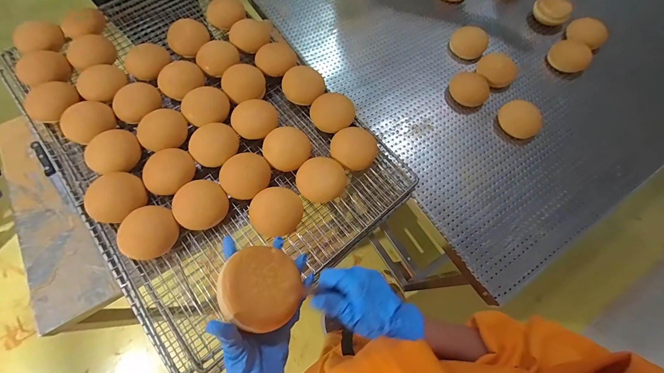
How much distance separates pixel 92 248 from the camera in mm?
543

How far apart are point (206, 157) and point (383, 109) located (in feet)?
1.424

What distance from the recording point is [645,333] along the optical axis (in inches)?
47.11

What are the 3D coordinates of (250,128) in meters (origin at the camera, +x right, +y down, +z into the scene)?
(-0.176, -0.125, 0.606)

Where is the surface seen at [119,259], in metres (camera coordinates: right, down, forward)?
(-0.392, 0.134, 0.518)

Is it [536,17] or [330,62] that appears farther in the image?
[536,17]

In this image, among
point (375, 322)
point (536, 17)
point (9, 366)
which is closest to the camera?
point (375, 322)

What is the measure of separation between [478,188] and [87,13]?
1.019 m

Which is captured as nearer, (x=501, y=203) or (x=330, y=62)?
(x=501, y=203)

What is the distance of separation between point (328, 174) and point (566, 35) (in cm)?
87.6

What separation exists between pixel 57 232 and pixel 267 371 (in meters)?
0.540

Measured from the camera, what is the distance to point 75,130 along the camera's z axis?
0.586 metres

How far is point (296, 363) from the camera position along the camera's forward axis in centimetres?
119.4

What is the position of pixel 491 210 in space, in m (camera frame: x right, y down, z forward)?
(0.347, 0.052, 0.610)

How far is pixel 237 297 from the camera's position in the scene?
0.306 metres

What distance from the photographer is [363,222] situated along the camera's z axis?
1.889 feet

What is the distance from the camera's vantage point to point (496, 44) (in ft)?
2.809

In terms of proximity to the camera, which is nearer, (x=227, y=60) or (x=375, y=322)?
(x=375, y=322)

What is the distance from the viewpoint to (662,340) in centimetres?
115.6

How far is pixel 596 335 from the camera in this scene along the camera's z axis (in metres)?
1.273

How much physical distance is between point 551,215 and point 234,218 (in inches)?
26.42

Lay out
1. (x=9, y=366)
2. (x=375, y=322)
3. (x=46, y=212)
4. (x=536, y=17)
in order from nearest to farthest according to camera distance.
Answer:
(x=375, y=322) → (x=46, y=212) → (x=536, y=17) → (x=9, y=366)

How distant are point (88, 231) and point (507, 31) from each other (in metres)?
1.184
